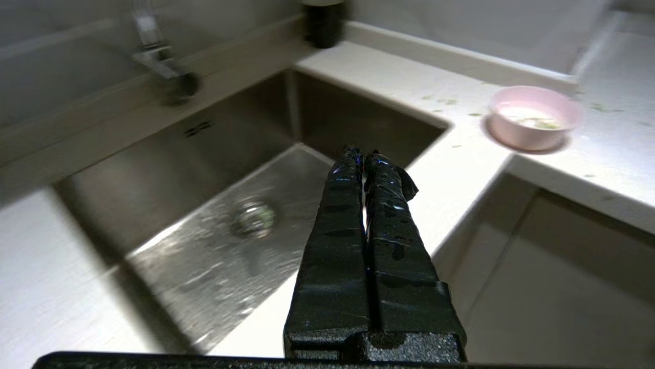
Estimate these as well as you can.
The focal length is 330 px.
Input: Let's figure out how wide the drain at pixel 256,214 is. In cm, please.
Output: Something like 9.5 centimetres.
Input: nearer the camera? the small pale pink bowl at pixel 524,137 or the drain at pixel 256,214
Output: Should be the small pale pink bowl.
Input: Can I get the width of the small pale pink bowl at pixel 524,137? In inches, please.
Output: My estimate is 4.6 inches.
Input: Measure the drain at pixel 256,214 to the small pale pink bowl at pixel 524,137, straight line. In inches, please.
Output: Looks like 20.2 inches.
